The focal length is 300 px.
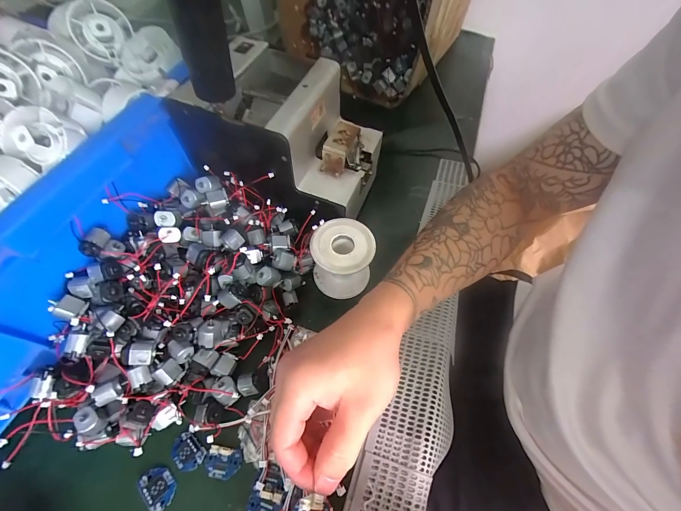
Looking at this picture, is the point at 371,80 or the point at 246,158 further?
the point at 371,80

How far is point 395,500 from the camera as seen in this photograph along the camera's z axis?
24.6cm

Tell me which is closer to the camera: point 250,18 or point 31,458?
point 31,458

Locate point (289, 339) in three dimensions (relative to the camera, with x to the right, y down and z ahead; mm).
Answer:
(-52, 86, 311)

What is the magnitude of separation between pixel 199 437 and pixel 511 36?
94.2cm

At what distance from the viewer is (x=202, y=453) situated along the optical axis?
259 mm

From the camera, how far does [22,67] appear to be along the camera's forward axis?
0.256 meters

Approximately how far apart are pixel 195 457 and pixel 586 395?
334 mm

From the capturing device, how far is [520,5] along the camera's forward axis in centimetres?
65.7

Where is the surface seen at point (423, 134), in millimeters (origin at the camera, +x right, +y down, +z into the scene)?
(128, -187, 466)

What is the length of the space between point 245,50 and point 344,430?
360 millimetres

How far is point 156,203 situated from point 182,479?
0.844ft

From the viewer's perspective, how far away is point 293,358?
0.691 feet

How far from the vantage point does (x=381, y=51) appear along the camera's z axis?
0.519 meters

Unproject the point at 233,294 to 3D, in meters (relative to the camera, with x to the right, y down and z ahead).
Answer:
(-0.098, 0.036, 0.277)

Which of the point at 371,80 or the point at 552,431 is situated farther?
the point at 371,80

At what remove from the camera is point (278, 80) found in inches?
13.76

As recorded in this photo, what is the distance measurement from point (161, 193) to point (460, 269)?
0.320 metres

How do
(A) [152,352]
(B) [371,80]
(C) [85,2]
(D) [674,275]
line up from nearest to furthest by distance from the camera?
(D) [674,275]
(A) [152,352]
(C) [85,2]
(B) [371,80]

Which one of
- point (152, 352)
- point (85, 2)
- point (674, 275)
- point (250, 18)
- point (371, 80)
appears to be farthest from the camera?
point (250, 18)

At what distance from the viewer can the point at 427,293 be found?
0.841 ft

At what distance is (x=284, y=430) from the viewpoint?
19.2 cm

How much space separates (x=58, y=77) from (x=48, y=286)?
0.606ft
